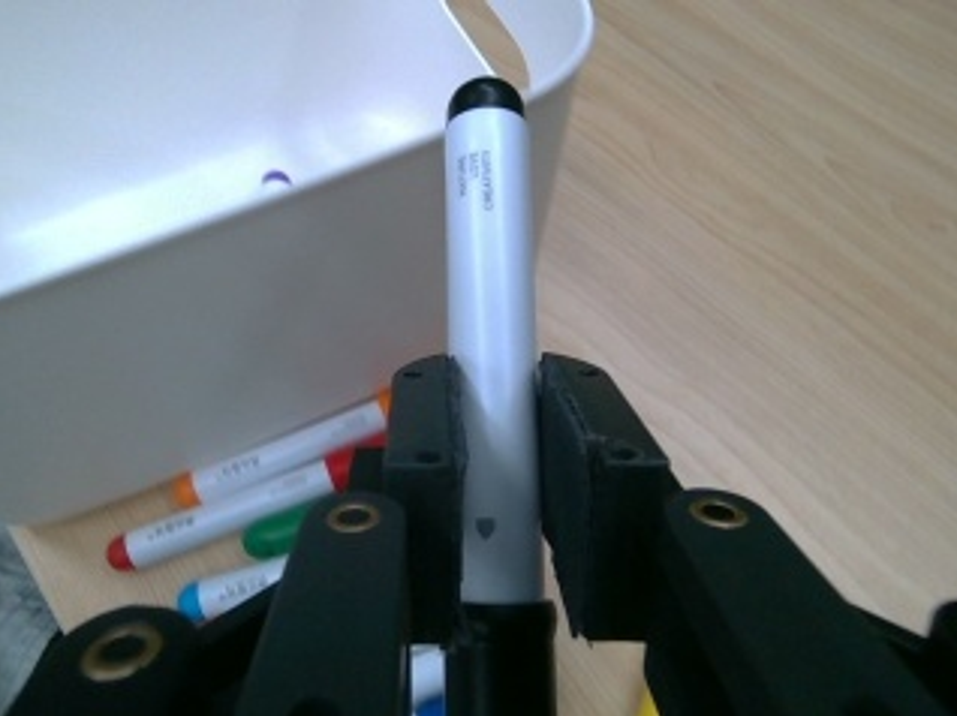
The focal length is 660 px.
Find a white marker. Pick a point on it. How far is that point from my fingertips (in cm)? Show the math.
Where the fingertips would meet: at (489, 399), depth ≈ 11.2 cm
White marker: at (486, 136), depth ≈ 11.8 cm
Forward = object depth - fingertip depth = 11.8 - 11.2 = 0.6 cm
Right of the fingertips ≈ 0.0 cm
Down from the fingertips ≈ -4.7 cm
Distance = √(forward² + right² + down²) = √(0.6² + 0.0² + (-4.7)²) = 4.7 cm
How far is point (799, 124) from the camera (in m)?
0.351
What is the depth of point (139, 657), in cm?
5.6
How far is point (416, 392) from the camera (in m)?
0.092
